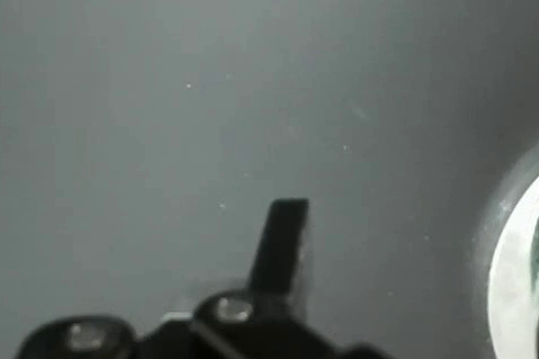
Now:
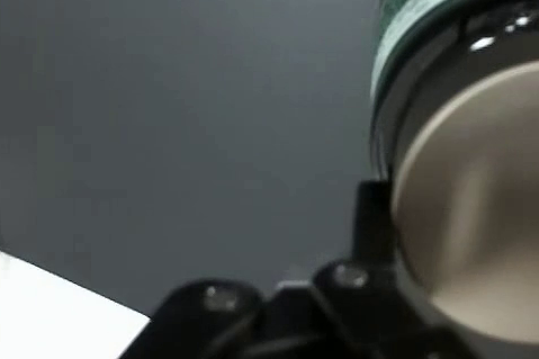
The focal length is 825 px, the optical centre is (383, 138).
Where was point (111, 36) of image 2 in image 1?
out of view
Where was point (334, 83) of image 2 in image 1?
out of view
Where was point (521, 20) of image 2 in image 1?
moved
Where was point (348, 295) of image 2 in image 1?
on the gripper
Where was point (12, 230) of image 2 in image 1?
out of view
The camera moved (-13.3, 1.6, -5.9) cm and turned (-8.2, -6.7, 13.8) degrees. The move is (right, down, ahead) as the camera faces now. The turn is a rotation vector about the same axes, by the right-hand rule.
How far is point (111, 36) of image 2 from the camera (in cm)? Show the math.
In image 1: out of view, so can't triangulate
Depth ≈ 41.8 cm
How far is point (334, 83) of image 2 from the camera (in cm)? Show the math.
In image 1: out of view, so can't triangulate
Depth ≈ 40.9 cm
